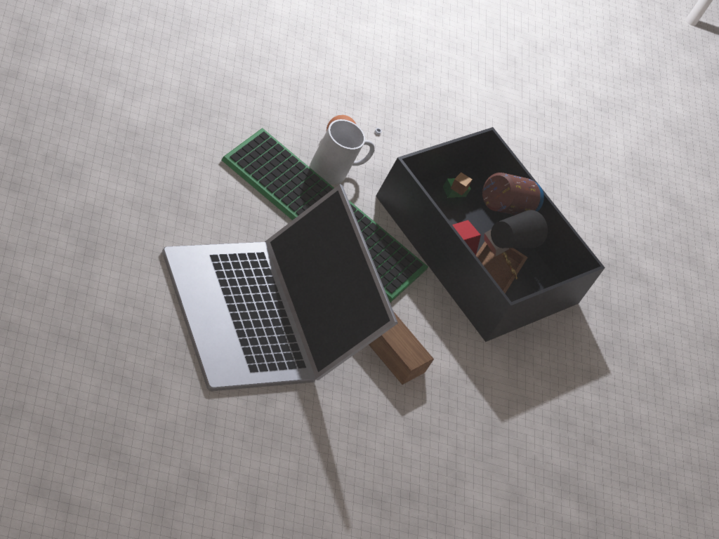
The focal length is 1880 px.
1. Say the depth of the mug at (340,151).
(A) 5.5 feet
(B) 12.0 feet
B
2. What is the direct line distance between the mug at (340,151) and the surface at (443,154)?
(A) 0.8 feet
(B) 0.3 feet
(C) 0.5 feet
A
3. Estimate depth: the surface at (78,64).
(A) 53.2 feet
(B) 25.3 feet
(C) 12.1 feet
C
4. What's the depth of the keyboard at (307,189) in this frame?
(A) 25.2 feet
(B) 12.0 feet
B
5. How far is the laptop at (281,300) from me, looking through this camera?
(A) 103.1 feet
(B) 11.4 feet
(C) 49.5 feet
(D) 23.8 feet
B
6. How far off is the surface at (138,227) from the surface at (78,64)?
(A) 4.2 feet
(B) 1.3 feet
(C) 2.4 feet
B
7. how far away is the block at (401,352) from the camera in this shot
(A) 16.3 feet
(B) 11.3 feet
B
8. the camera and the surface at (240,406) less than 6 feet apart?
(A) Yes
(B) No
B
